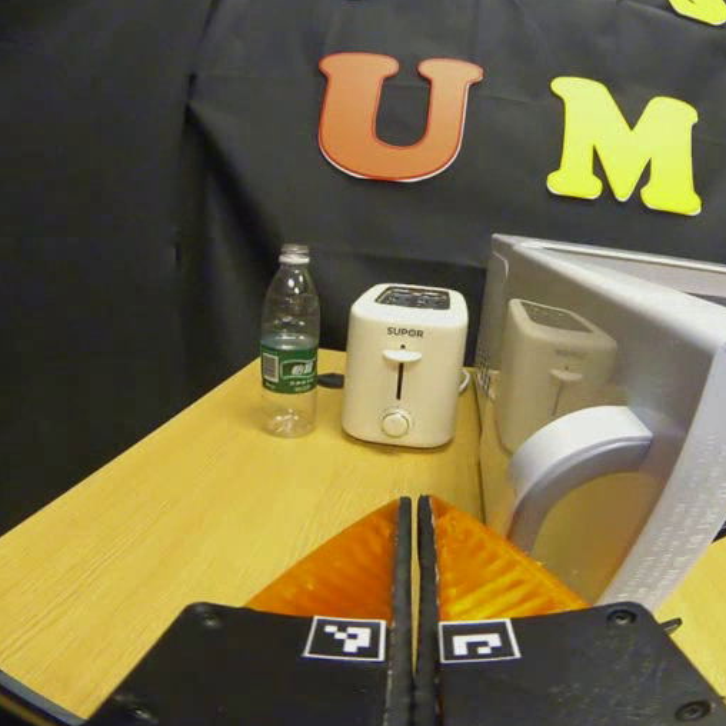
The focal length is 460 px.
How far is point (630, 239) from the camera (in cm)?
81.4
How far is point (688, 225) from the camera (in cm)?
80.5
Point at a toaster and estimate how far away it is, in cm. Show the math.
Location: (406, 382)
Edges: (347, 362), (462, 370)
Apparent size = √((462 - 347)² + (370 - 362)²) = 115 px
True size ≈ 11.4 cm
Depth = focal length × true size / apparent size = 460 × 11.4 / 115 = 45.6 cm
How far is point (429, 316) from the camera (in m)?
0.437
